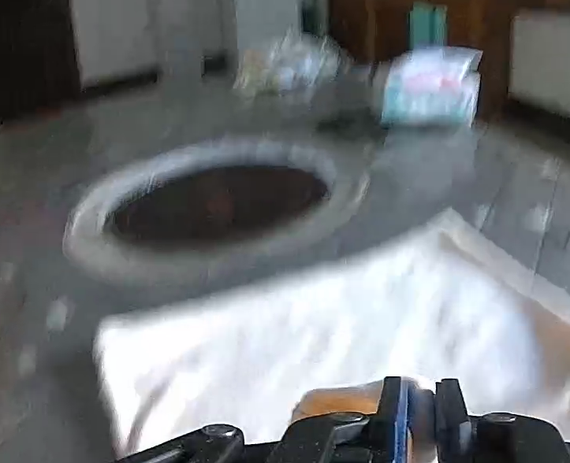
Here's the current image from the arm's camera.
Q1. Is pixel [11, 294] out past 20 centimeters from the camera? (yes/no)
A1. yes

Q2. Is pixel [255, 7] in front of pixel [70, 393], as seen from the camera? (yes/no)
A2. no

Q3. How far into the scene is pixel [70, 360], counting from the camera? (in centimetres) Round it. Leave out the unit.
A3. 39

Q4. Is pixel [260, 124] farther from the camera than pixel [110, 185], or is it the other way around?
A4. pixel [260, 124]

